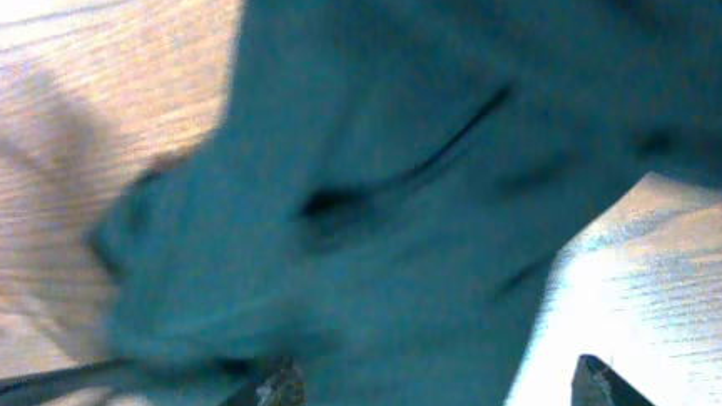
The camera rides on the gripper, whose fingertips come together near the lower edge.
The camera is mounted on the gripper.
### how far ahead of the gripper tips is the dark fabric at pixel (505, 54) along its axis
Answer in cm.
17.3 centimetres

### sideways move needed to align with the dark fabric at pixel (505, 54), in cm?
2.9 centimetres right

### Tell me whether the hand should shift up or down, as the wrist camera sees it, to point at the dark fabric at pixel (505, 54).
Up

